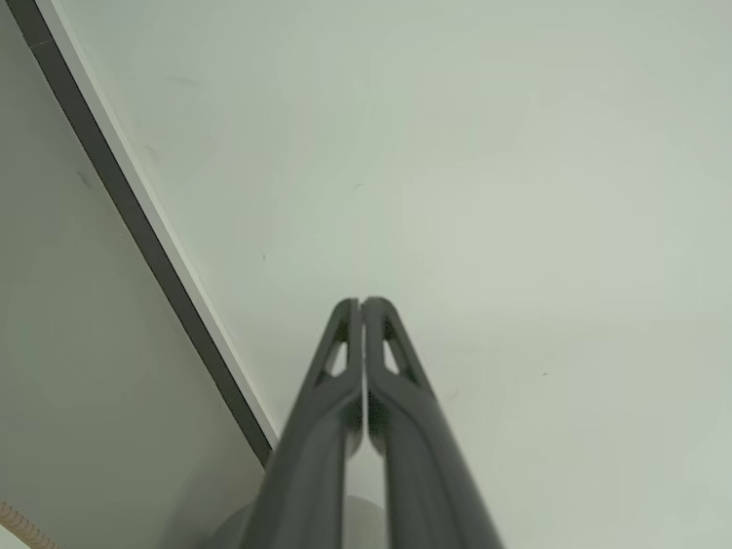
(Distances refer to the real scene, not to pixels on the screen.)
Q1. Give an estimate of the distance between pixel (38, 351) and pixel (243, 101). Don't use digits.
A1. Forty-one centimetres

Q2. Guess how far pixel (243, 101) is from the lens. Don't use digits.
A2. Sixty-three centimetres

Q3. Camera-to-pixel (38, 351) range? Don't use digits.
A3. Fifty-six centimetres

Q4. So how far away from us is pixel (38, 482) in this picture? Don't use digits.
A4. Fifty-two centimetres

Q5. Give the depth of pixel (401, 182) relative to the camera. Don't use digits.
A5. Sixty-seven centimetres

Q6. Tell me the distance from the viewpoint to pixel (24, 149). Don't use digits.
A6. Fifty-nine centimetres

